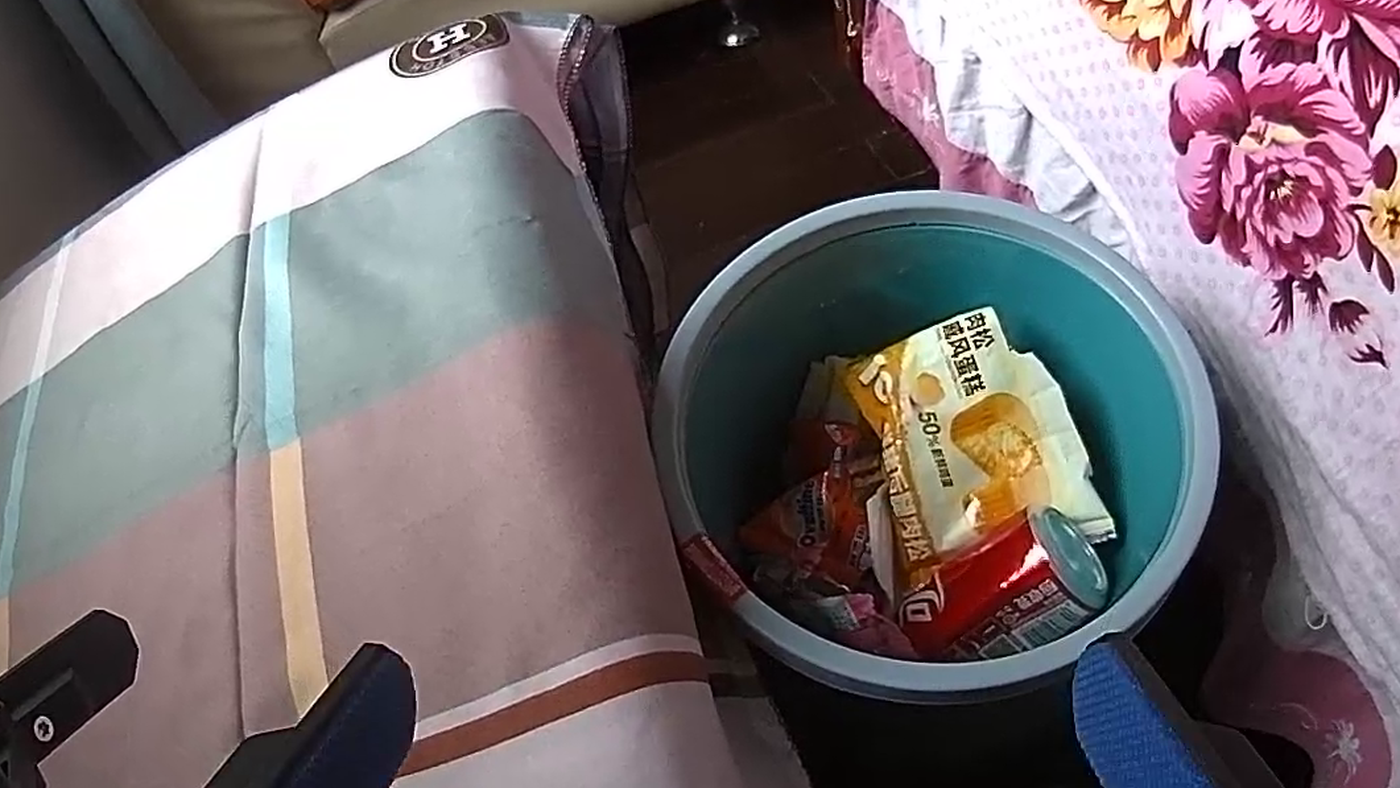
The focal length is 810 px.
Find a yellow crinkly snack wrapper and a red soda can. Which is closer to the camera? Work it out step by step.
Yellow crinkly snack wrapper: at (982, 444), depth ≈ 38.0 cm
Red soda can: at (1019, 593), depth ≈ 32.6 cm
Compare the depths: 32.6 < 38.0
Closer: red soda can
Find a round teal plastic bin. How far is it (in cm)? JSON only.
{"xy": [872, 271], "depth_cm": 39.9}
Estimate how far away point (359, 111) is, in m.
0.41
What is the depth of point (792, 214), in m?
1.00
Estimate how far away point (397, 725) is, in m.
0.10
